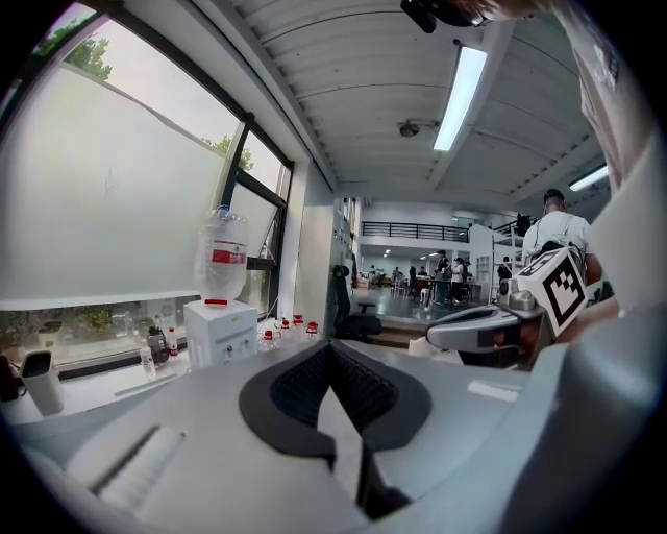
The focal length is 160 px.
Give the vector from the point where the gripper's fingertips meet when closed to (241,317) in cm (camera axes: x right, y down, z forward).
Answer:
(-45.1, 20.3, 58.5)

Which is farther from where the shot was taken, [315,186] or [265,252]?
[315,186]

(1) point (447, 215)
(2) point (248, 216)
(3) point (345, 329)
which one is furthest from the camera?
(1) point (447, 215)

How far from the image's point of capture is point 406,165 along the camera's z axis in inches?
86.14

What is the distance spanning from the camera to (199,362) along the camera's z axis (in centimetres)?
58.2

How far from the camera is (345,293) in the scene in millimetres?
2034

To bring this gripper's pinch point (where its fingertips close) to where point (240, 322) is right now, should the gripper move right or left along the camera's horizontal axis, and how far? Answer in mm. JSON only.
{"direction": "left", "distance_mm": 456}

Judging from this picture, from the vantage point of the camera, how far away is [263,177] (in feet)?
5.439

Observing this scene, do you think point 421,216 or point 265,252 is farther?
point 421,216

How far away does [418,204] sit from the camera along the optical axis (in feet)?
16.301

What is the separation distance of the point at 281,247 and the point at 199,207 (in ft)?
3.579

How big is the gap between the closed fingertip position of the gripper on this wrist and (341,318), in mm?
1748

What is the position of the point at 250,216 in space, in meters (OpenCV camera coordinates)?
(-0.869, -0.533, 1.551)

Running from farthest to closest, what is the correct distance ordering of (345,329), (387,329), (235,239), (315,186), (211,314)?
(387,329) > (315,186) > (345,329) > (235,239) > (211,314)

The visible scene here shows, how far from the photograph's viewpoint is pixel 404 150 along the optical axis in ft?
6.134

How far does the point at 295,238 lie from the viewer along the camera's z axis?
1913 millimetres

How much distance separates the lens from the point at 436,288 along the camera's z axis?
3.945 meters

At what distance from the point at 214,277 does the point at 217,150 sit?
117.7 centimetres

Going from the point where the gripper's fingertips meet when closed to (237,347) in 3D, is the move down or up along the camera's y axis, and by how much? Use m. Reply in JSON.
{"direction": "down", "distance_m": 0.363}

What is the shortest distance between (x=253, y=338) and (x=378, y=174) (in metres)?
3.060

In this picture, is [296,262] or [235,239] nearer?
[235,239]

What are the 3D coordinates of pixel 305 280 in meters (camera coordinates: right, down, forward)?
(-0.302, 0.171, 1.853)

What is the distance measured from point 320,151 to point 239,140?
124.2 centimetres

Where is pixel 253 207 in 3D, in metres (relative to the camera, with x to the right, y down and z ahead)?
(-0.848, -0.645, 1.566)

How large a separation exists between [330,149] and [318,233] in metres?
1.405

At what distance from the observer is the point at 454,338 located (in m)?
0.130

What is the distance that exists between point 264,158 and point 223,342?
1959mm
